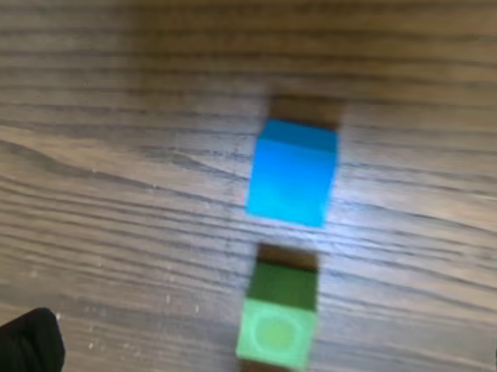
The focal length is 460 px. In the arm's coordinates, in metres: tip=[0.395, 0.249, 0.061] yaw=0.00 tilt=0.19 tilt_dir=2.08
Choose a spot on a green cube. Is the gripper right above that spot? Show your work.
Green cube: at (277, 325)
Spot straight below the gripper: (296, 225)
Gap right in the picture: about -0.005 m
Gap up in the picture: about -0.039 m
Picture right, in the arm's axes = (cos(yaw), sin(yaw)) = (cos(0.00), sin(0.00)) = (1.000, 0.000)
Picture up, in the arm's axes = (-sin(yaw), cos(yaw)) = (0.000, 1.000)
Move = gap right * picture right + gap up * picture up = -0.005 * (1.000, 0.000) + (-0.039) * (0.000, 1.000) = (-0.005, -0.039) m
Goal = tip + move = (0.395, 0.249) + (-0.005, -0.039) = (0.390, 0.210) m
Length of the move = sqrt((-0.005)^2 + (-0.039)^2) = 0.039 m
Lined up (within 0.02 m)? 0.039 >= 0.02, so no
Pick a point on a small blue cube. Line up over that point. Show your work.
Small blue cube: at (294, 162)
Spot straight below the gripper: (296, 225)
Gap right in the picture: about -0.002 m
Gap up in the picture: about 0.020 m
Picture right, in the arm's axes = (cos(yaw), sin(yaw)) = (cos(0.00), sin(0.00)) = (1.000, 0.000)
Picture up, in the arm's axes = (-sin(yaw), cos(yaw)) = (0.000, 1.000)
Move = gap right * picture right + gap up * picture up = -0.002 * (1.000, 0.000) + 0.020 * (0.000, 1.000) = (-0.002, 0.020) m
Goal = tip + move = (0.395, 0.249) + (-0.002, 0.020) = (0.393, 0.269) m
Length of the move = sqrt((-0.002)^2 + 0.020^2) = 0.02010 m
Lined up before moving (within 0.02 m)? 0.02010 >= 0.02, so no
